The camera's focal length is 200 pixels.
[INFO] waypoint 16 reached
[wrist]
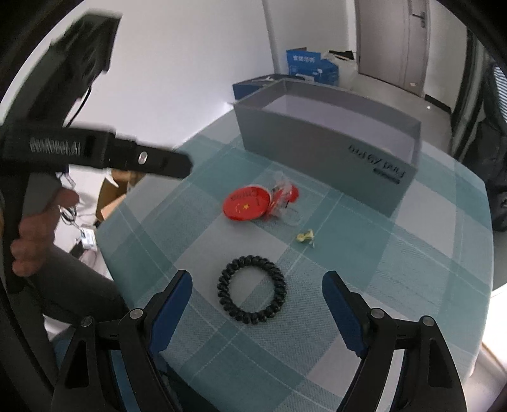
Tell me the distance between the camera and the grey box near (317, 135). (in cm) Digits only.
14.4

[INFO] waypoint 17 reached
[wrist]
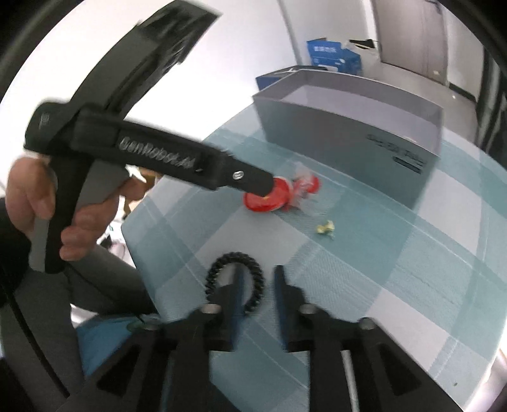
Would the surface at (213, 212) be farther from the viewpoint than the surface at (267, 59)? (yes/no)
No

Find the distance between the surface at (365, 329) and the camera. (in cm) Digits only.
6.2

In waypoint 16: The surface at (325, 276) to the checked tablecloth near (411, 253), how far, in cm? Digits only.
9.4

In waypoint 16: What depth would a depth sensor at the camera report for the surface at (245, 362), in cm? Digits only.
10.9

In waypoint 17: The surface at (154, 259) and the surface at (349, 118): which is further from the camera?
surface at (154, 259)

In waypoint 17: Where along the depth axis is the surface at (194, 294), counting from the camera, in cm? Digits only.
14.8

